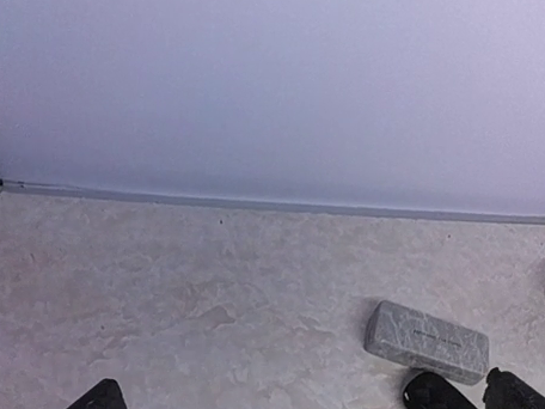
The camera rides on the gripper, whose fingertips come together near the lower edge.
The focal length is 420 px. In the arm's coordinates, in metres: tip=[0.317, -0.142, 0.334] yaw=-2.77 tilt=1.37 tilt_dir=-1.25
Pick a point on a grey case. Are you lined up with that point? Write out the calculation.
Grey case: at (426, 341)
Spot straight below the gripper: below the image
Error right in the image ≈ 0.228 m
Error up in the image ≈ 0.224 m
Image right, in the arm's axes = (cos(yaw), sin(yaw)) = (cos(-2.77), sin(-2.77)) = (-0.932, -0.363)
Image up, in the arm's axes = (-sin(yaw), cos(yaw)) = (0.363, -0.932)
Move = error right · image right + error up · image up = 0.228 · (-0.932, -0.363) + 0.224 · (0.363, -0.932) = (-0.131, -0.292) m
New position = tip + move = (0.317, -0.142) + (-0.131, -0.292) = (0.186, -0.434) m
Distance to move = √((-0.131)² + (-0.292)²) = 0.320 m
Lined up (within 0.02 m)? 0.320 ≥ 0.02, so no
